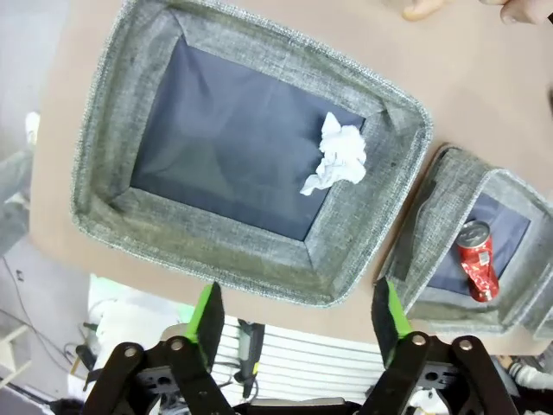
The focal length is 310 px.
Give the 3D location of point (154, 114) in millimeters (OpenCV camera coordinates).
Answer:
(-124, -98, 289)

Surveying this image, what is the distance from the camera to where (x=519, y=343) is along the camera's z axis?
1.780 ft

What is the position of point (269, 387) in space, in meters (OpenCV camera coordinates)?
(-0.020, 0.417, 0.665)

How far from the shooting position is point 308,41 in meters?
0.21

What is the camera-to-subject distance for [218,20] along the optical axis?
0.24m

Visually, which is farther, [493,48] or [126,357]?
[493,48]

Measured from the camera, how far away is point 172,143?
0.996ft

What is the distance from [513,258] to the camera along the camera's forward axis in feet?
1.37

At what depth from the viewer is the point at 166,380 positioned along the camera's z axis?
0.09 meters

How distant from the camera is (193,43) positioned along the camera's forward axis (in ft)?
0.87

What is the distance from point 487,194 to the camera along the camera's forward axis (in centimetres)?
36.3

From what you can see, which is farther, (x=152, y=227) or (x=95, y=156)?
(x=152, y=227)

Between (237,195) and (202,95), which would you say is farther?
(237,195)

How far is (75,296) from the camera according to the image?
4.458 ft

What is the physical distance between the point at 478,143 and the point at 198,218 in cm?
36.0

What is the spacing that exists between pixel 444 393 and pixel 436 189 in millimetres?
272

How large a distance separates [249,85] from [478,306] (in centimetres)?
48.7

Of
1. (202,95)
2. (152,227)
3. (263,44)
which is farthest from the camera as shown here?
(152,227)

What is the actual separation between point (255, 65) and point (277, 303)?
0.29m

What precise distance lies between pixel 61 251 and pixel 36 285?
1.46 m

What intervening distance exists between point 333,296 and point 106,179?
268 mm

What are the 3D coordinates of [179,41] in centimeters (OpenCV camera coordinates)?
(-9.5, -16.4, 26.2)

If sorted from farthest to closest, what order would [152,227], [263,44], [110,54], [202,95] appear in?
[152,227] → [202,95] → [263,44] → [110,54]
